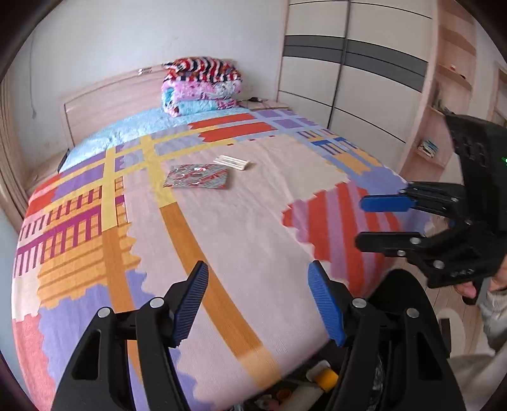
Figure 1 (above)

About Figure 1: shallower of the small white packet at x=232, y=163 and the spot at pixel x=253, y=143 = The small white packet at x=232, y=163
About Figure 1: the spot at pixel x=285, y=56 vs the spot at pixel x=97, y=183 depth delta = 145.9 centimeters
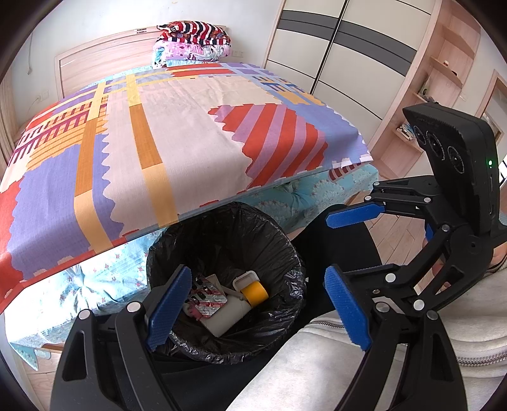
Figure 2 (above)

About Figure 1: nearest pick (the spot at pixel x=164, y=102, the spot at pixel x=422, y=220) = The spot at pixel x=422, y=220
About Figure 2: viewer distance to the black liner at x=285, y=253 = 32.0 centimeters
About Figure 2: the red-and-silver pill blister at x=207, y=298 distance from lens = 35.0 centimeters
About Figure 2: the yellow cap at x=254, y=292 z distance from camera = 36.3 centimeters
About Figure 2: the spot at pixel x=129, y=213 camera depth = 17.4 centimeters
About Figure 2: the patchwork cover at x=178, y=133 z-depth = 23.2 centimeters
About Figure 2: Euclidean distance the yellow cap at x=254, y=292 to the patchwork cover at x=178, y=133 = 31.2 centimeters
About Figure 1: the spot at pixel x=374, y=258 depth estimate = 20.6 centimeters
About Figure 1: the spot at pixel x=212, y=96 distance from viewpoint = 134.2 centimeters
